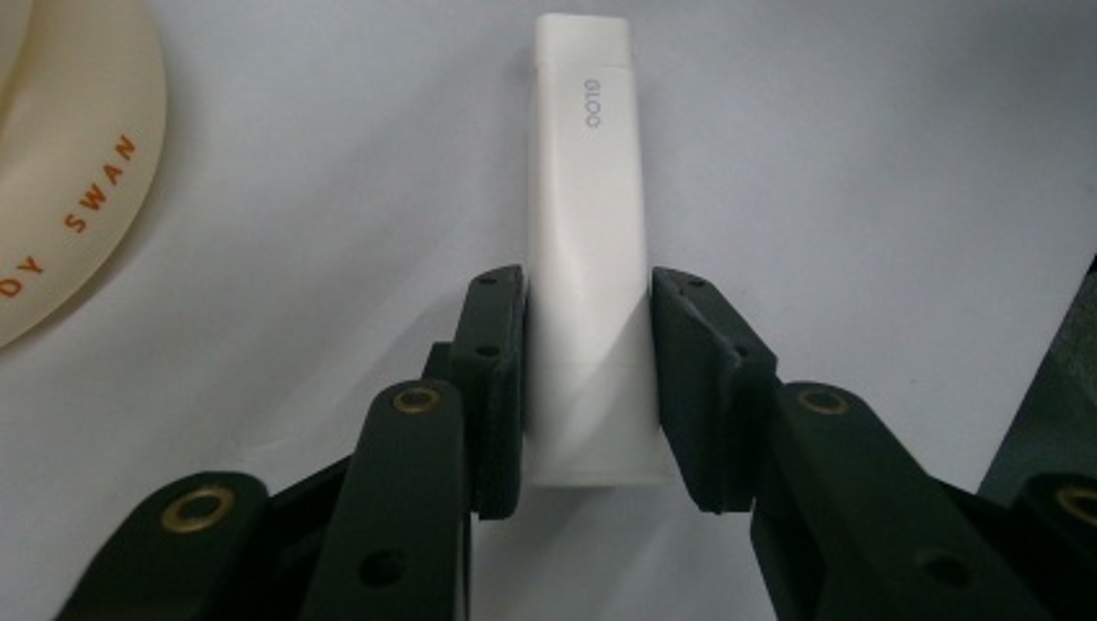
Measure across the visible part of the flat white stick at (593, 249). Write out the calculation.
Actual size ~ 2.0 cm
Edge pixels: (528, 250), (645, 249)
Size in pixels = sqrt((645 - 528)**2 + (250 - 249)**2) = 117 px
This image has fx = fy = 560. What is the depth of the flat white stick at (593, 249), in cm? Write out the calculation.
Depth = focal length * actual size / size in pixels = 560 * 2.0 / 117 = 9.6 cm
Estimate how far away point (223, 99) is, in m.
0.115
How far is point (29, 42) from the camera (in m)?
0.075
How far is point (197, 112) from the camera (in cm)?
11.3
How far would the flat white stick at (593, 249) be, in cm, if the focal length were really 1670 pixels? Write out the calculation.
Depth = focal length * actual size / size in pixels = 1670 * 2.0 / 117 = 28.5 cm
